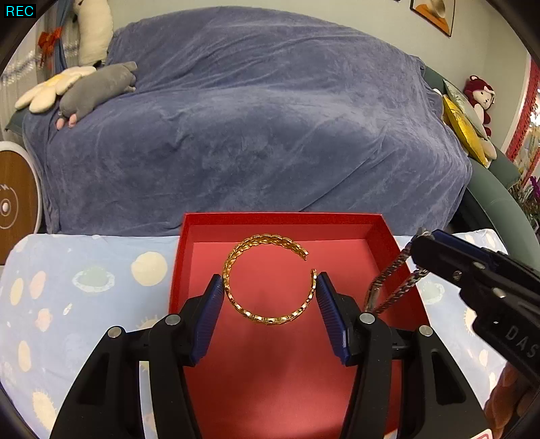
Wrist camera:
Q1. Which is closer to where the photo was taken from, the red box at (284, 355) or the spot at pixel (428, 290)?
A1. the red box at (284, 355)

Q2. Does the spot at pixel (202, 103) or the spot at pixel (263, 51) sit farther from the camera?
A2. the spot at pixel (263, 51)

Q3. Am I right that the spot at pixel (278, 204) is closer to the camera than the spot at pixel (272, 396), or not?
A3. no

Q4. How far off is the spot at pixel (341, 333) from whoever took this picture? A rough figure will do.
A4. approx. 7 centimetres

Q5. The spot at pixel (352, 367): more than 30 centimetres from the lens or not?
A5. no

